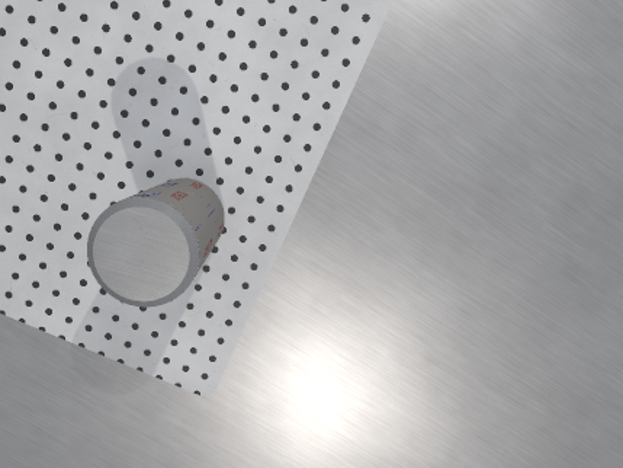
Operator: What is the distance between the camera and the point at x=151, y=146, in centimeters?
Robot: Somewhere near 40.4 centimeters.
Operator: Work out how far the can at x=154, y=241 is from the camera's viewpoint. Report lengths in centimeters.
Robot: 28.0 centimeters or so.
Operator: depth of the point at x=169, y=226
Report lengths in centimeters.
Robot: 27.9 centimeters from the camera.
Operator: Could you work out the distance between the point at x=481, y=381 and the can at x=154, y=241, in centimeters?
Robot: Looks like 27.6 centimeters.
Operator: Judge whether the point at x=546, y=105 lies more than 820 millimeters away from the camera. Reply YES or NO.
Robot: NO
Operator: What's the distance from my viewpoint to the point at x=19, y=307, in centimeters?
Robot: About 41.8 centimeters.
